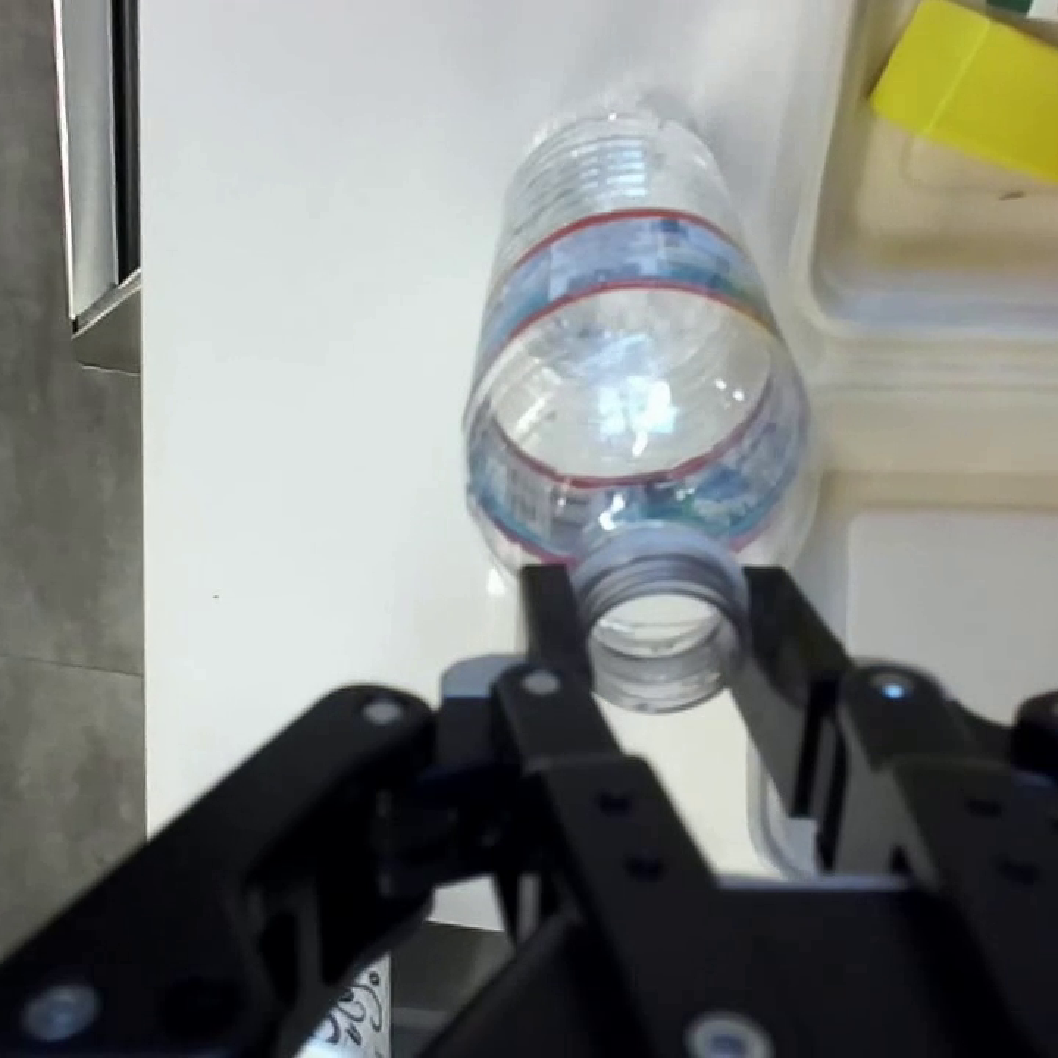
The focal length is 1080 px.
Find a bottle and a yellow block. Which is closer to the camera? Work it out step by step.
Bottle: at (639, 423), depth ≈ 17.4 cm
Yellow block: at (985, 90), depth ≈ 27.3 cm
Comparison: 17.4 < 27.3
Closer: bottle
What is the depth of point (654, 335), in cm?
17.6
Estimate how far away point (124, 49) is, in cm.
32.9
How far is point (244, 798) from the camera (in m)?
0.105
